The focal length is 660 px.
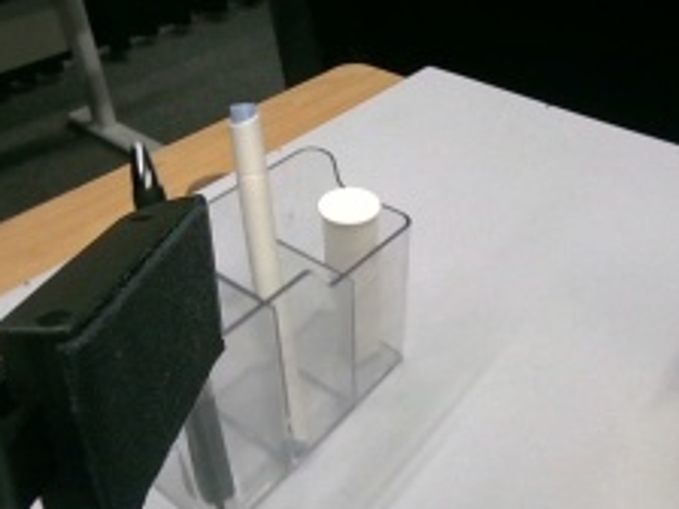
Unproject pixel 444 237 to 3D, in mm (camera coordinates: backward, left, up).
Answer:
(-419, -68, 11)

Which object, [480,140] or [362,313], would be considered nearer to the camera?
[362,313]

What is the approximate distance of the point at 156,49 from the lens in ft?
8.071

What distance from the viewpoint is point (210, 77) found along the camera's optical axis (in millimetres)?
2251

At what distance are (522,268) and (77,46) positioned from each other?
1.648m

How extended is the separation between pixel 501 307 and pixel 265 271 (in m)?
0.149

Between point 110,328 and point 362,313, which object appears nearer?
point 110,328

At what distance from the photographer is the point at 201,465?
9.68 inches

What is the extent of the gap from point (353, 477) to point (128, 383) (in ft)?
0.734

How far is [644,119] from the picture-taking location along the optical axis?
89.7 cm

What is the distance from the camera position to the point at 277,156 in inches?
19.82

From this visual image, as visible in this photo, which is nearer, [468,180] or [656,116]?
[468,180]

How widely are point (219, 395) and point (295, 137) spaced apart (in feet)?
1.203

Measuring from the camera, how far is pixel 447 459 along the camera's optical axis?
0.291 meters

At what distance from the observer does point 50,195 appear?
1.697m

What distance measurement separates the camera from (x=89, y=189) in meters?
0.514

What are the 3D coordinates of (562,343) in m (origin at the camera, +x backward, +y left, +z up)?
(-0.341, -0.120, -0.048)
